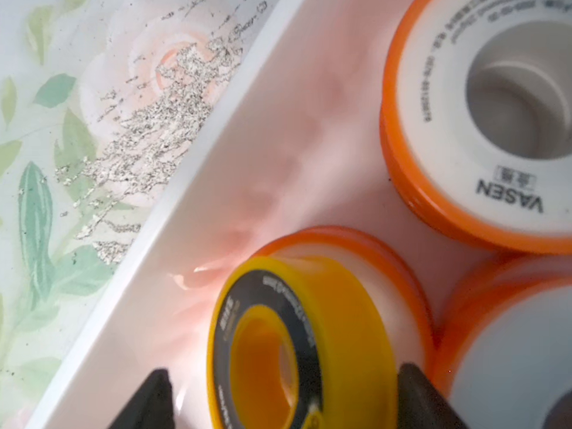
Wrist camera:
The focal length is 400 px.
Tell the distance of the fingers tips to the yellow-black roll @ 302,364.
0.017 metres
